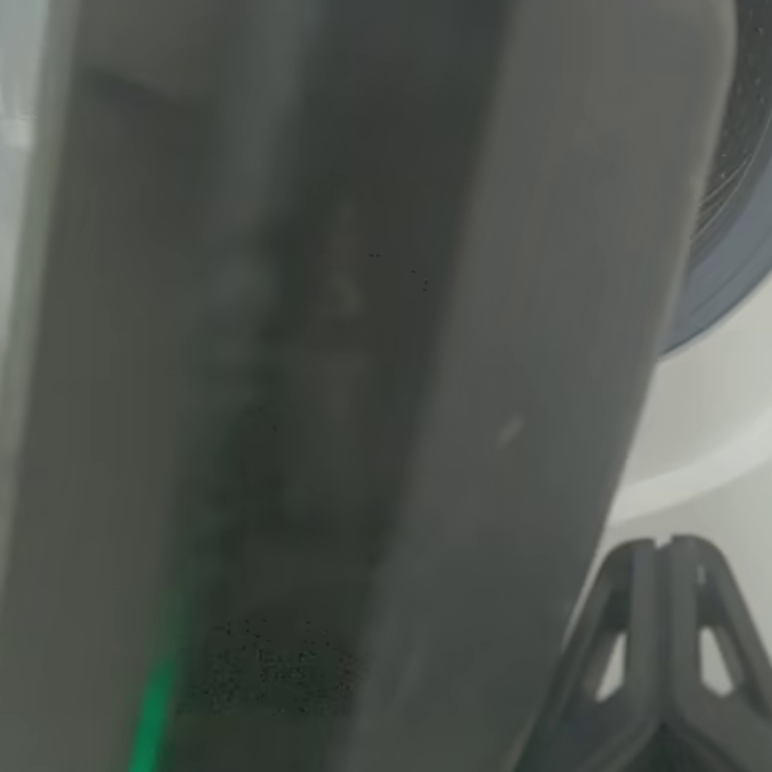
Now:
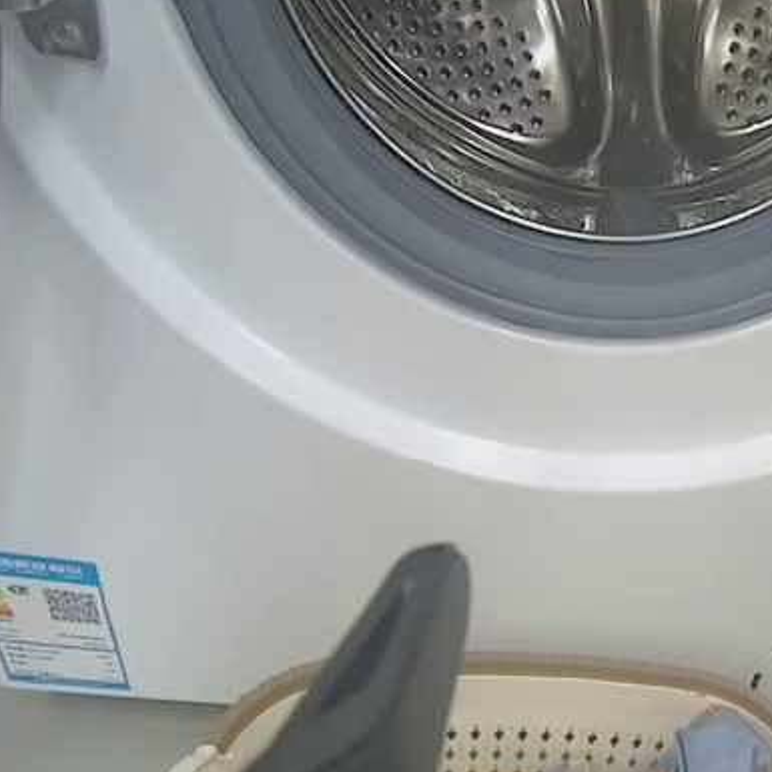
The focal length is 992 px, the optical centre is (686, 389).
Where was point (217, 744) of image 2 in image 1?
out of view
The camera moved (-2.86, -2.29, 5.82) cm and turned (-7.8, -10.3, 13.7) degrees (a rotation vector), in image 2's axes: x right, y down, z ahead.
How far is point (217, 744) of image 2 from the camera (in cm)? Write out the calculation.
Match in image 1: out of view, so can't triangulate
Depth by eye ≈ 41.1 cm
